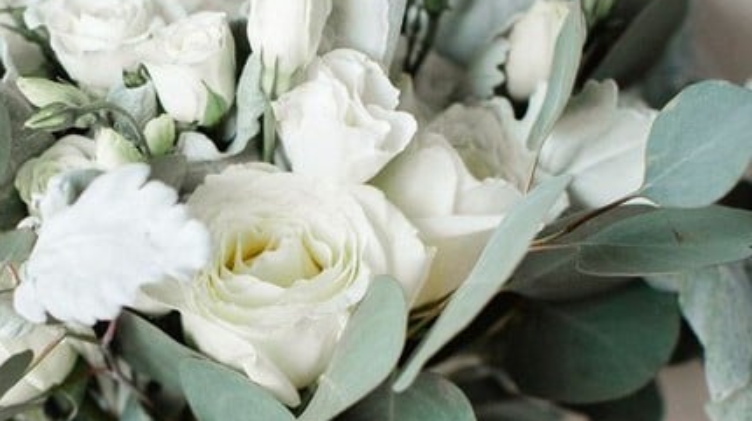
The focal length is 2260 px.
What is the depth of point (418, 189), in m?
0.60
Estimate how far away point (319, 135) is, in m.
0.58
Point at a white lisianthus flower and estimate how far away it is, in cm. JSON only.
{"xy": [287, 269], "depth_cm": 58.8}
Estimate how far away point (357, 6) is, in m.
0.60
